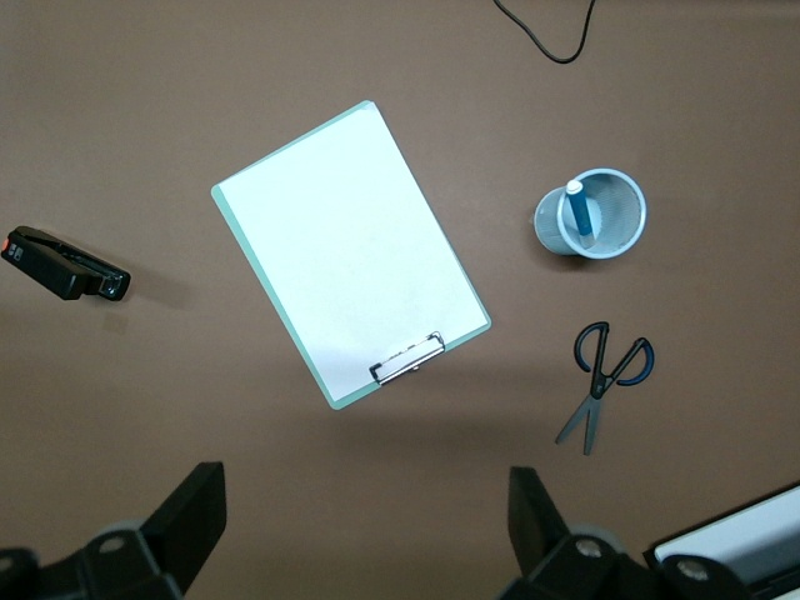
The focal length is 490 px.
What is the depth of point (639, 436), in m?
0.591
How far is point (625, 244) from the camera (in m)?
0.485
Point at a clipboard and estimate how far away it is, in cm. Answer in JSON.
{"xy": [340, 236], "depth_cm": 58.2}
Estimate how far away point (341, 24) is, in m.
0.569
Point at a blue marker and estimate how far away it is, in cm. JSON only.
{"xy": [576, 194], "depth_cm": 46.5}
